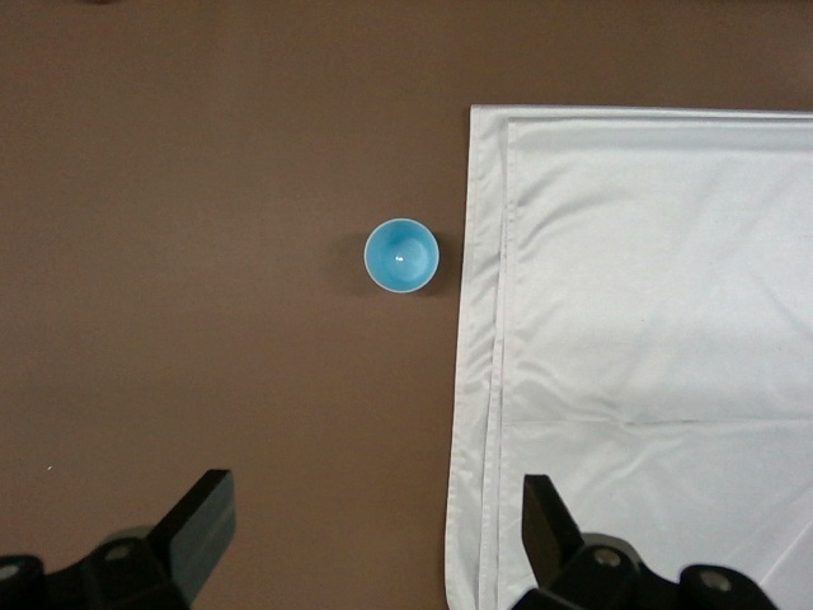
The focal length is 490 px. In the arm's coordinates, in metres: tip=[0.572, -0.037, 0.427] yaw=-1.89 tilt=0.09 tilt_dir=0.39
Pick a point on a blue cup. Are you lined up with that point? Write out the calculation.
Blue cup: pixel (402, 254)
Going straight down, the gripper lands at: (423, 355)
Gap right in the image ≈ -0.022 m
Gap up in the image ≈ 0.119 m
Image right, in the arm's axes = (cos(yaw), sin(yaw)) = (cos(-1.89), sin(-1.89)) = (-0.314, -0.949)
Image up, in the arm's axes = (-sin(yaw), cos(yaw)) = (0.949, -0.314)
Move = gap right × image right + gap up × image up = -0.022 × (-0.314, -0.949) + 0.119 × (0.949, -0.314) = (0.120, -0.016) m
New position = tip + move = (0.572, -0.037) + (0.120, -0.016) = (0.692, -0.053) m
Length of the move = √(0.120² + (-0.016)²) = 0.121 m
Lined up (within 0.02 m)? 0.121 ≥ 0.02, so no
